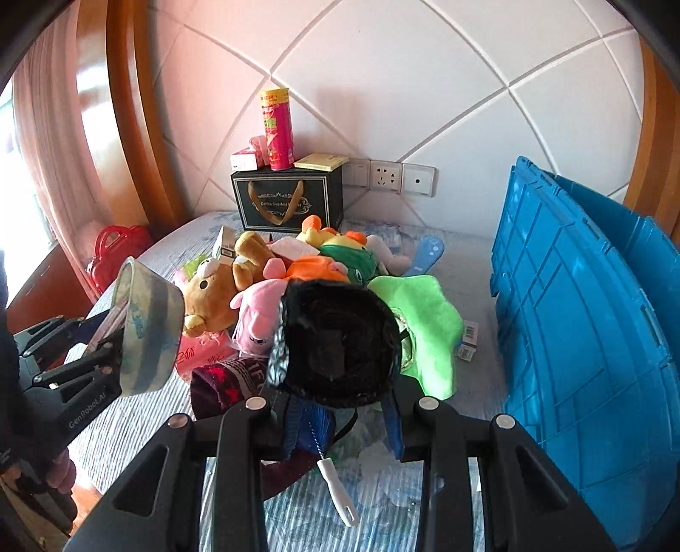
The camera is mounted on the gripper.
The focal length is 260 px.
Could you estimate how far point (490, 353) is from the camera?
40.1 centimetres or so.
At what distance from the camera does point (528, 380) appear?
Somewhere near 22.3 centimetres.
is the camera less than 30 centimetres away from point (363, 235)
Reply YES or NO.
NO.
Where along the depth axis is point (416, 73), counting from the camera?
Around 42.8 centimetres.
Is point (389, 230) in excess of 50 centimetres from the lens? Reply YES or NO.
YES.
